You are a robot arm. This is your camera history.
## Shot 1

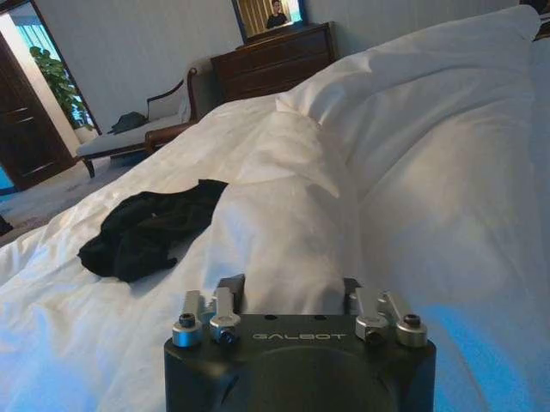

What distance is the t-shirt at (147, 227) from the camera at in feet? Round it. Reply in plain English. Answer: I'd estimate 2 ft.
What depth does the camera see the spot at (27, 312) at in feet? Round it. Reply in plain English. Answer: Roughly 2 ft.
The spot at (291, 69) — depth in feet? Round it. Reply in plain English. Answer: Depth: 10 ft.
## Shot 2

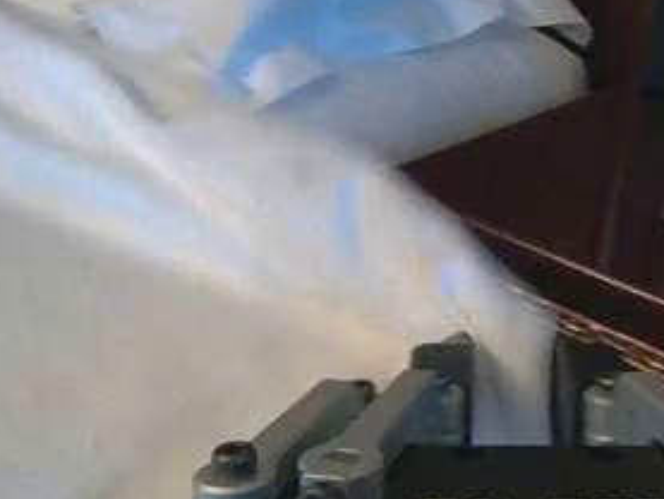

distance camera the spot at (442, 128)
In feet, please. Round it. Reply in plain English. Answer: It's 2 ft away.
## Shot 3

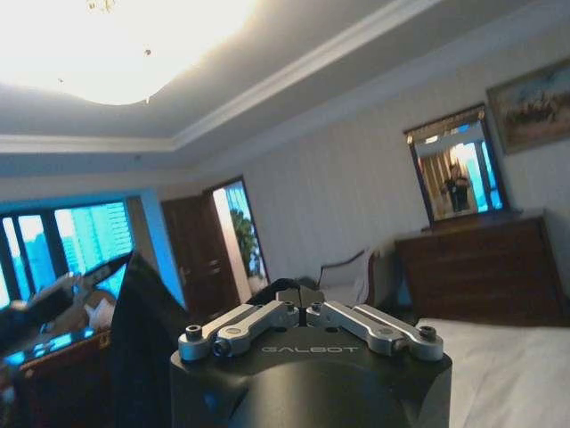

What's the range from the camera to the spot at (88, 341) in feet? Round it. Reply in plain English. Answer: Close to 9 ft.
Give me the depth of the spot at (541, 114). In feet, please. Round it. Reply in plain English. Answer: 9 ft from the camera.
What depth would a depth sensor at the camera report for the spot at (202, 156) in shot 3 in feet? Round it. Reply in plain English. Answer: 16 ft.
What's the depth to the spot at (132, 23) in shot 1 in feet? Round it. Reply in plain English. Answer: About 12 ft.
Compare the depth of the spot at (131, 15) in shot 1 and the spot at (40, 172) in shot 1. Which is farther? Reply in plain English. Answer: the spot at (40, 172) in shot 1
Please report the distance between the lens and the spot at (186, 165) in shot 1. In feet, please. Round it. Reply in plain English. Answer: Looks like 3 ft.
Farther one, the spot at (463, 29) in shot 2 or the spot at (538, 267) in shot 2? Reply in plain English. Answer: The spot at (463, 29) in shot 2 is further away.
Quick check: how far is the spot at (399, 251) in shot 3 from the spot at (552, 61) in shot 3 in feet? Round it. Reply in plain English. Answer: 6 ft or so.
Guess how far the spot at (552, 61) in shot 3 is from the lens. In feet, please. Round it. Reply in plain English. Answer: Roughly 9 ft from the viewpoint.
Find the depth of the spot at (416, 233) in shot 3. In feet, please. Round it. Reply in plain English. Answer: 11 ft or so.
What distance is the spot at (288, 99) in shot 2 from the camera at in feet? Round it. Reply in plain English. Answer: Close to 2 ft.
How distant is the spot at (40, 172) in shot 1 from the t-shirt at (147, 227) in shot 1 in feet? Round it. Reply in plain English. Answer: Around 17 ft.
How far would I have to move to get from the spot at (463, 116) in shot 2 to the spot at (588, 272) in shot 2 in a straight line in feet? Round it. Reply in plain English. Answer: Looks like 1 ft.
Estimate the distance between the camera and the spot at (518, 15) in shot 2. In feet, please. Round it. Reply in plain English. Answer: 3 ft.
